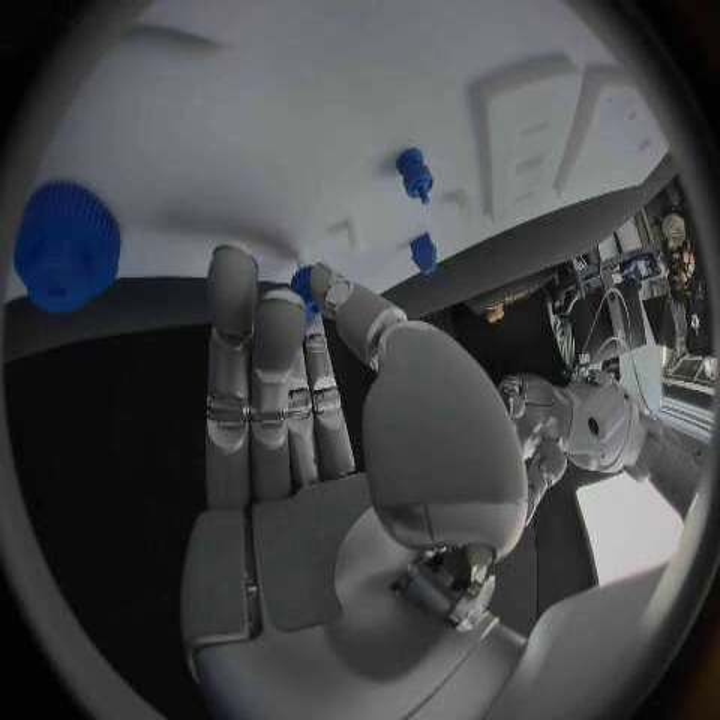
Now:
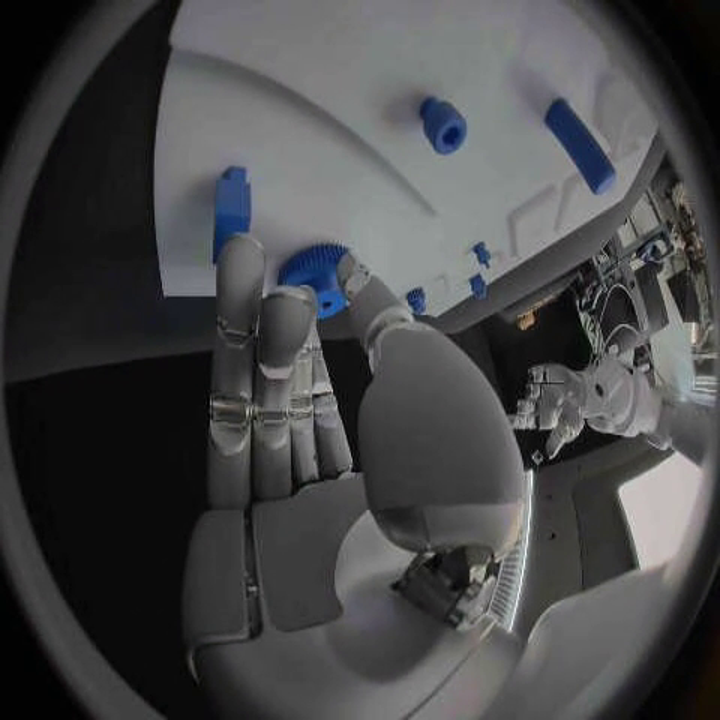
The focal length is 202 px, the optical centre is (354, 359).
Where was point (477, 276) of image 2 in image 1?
[424, 238]
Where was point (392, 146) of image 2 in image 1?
moved
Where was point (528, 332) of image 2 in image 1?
[494, 326]
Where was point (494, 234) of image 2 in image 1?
[444, 139]
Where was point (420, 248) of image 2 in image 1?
[247, 149]
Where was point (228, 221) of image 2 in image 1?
moved
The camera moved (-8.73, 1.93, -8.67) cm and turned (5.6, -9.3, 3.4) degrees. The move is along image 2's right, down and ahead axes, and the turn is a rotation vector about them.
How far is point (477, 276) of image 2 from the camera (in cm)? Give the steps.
Match in image 1: (424, 238)
Lens distortion: too large to triangulate
Depth by eye ≈ 23.1 cm
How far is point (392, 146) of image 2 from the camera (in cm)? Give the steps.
Match in image 1: it moved, so can't triangulate
Depth by eye ≈ 6.4 cm
